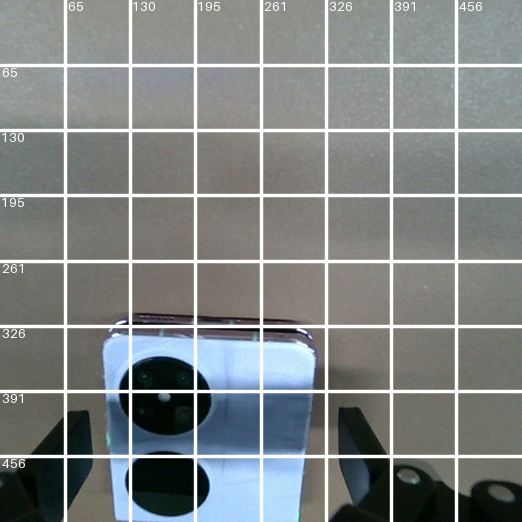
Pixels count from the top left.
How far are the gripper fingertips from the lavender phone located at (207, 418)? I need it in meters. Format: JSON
{"value_m": 0.021}

